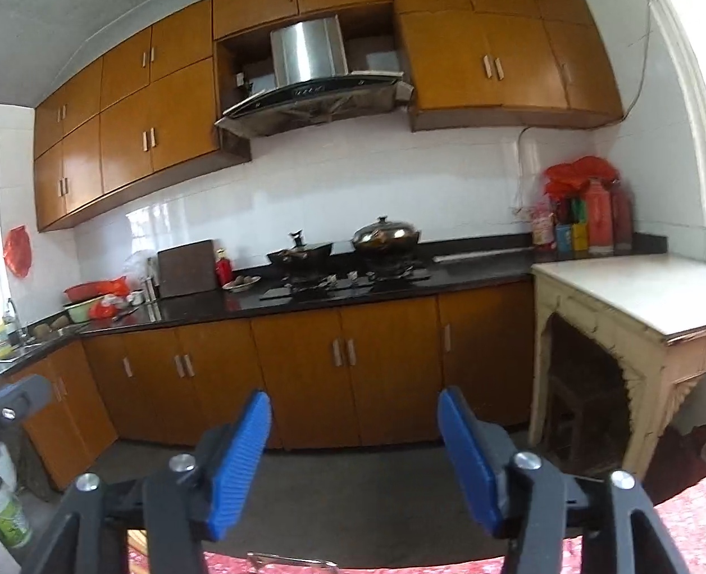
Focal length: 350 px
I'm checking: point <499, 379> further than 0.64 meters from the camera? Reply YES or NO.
YES
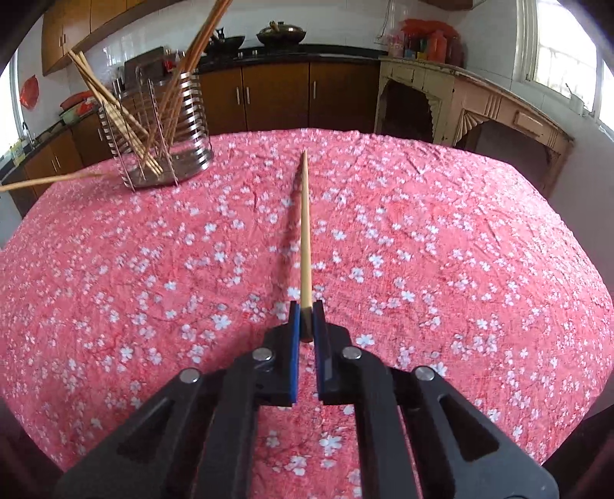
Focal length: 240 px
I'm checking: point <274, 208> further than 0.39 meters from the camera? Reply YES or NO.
NO
